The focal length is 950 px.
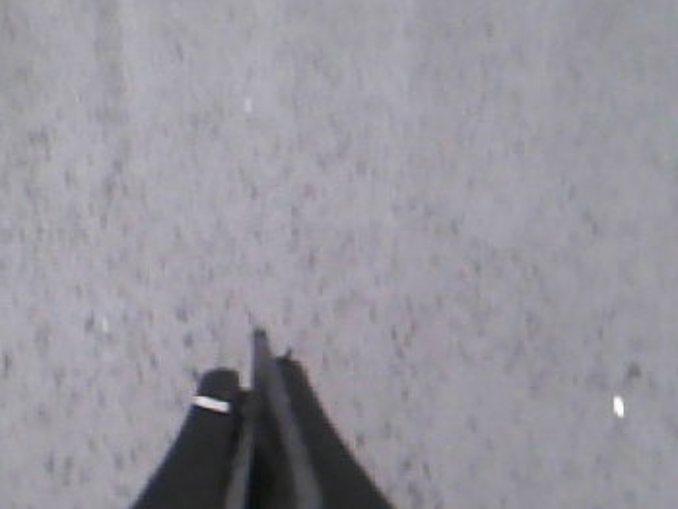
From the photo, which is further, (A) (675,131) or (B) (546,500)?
(A) (675,131)

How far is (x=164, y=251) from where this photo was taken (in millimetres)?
239

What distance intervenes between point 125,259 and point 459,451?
0.094m

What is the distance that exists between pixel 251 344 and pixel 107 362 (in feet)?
0.104

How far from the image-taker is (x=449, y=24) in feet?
1.163

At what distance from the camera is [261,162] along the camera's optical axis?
10.78 inches

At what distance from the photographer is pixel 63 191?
0.847ft

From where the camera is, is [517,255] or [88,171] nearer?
[517,255]

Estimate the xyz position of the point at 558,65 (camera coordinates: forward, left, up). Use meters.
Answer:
(0.331, -0.074, 0.064)

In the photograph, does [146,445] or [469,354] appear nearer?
[146,445]

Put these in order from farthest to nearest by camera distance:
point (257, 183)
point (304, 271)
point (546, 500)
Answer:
point (257, 183)
point (304, 271)
point (546, 500)

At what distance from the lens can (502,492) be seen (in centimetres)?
18.8

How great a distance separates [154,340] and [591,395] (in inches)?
3.69

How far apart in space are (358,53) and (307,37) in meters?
0.023

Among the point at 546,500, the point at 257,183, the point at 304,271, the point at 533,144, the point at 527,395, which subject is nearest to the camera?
the point at 546,500

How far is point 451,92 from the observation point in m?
0.313

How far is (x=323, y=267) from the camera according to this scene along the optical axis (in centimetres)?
23.8

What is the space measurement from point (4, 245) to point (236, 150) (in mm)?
74

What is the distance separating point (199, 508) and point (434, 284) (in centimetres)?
15.6

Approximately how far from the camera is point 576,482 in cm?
19.1

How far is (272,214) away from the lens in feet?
0.834

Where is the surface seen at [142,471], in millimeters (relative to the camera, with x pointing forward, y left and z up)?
(186, 38, -42)

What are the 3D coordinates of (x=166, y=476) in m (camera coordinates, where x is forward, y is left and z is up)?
(0.088, 0.016, -0.020)
